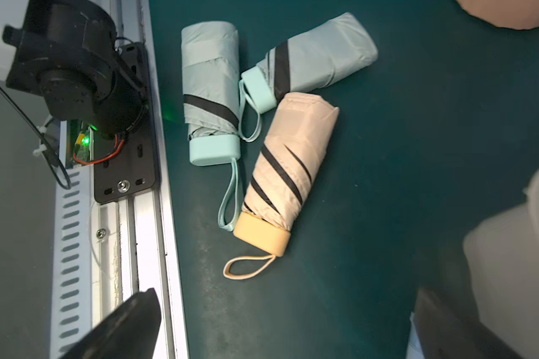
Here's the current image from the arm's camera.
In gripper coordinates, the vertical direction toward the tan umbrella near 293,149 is down.
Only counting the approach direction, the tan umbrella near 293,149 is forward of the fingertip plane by 194 millimetres.
